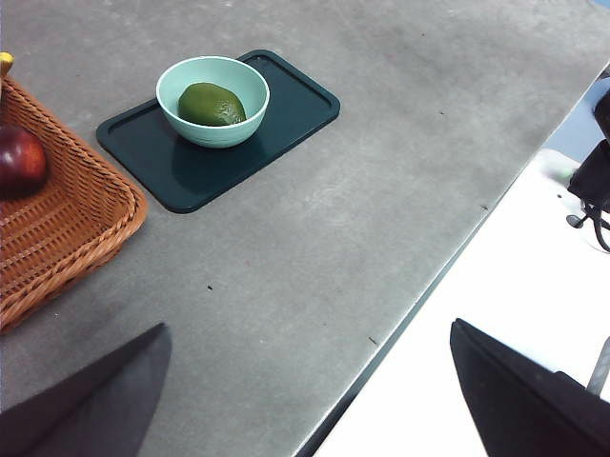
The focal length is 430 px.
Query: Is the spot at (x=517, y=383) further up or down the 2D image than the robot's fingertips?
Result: The spot at (x=517, y=383) is further down in the 2D image.
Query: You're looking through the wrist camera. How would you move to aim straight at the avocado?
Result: 11.8 centimetres left and 3.3 centimetres up.
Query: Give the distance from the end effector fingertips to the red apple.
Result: About 39.0 centimetres straight-line.
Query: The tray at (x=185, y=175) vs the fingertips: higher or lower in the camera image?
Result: The tray at (x=185, y=175) is higher in the camera image.
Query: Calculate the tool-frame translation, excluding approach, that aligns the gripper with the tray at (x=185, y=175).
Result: In the gripper's own frame, pointing the fingers straight at the tray at (x=185, y=175) calls for a shift of 14.1 centimetres left and 4.1 centimetres down.
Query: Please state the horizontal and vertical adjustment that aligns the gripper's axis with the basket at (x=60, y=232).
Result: It's 23.9 centimetres left and 7.7 centimetres down in the gripper's frame.
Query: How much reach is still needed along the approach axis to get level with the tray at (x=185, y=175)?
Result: Something like 36.2 centimetres.
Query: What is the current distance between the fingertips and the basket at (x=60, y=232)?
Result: Something like 37.6 centimetres.
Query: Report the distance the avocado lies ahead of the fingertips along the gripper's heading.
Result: That'd be 39.2 centimetres.
